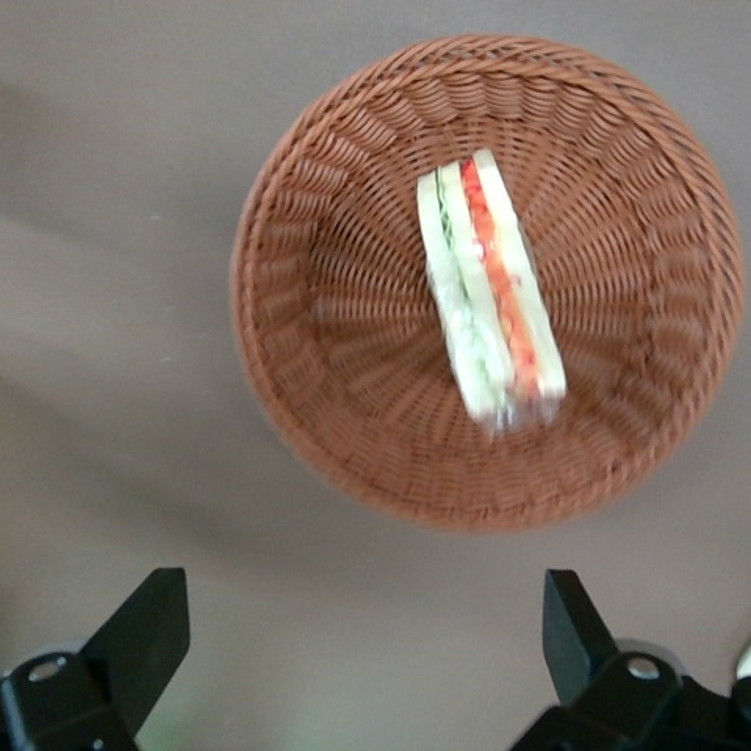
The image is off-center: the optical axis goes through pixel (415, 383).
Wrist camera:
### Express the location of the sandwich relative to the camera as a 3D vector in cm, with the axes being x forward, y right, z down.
30.6, 3.7, -4.2

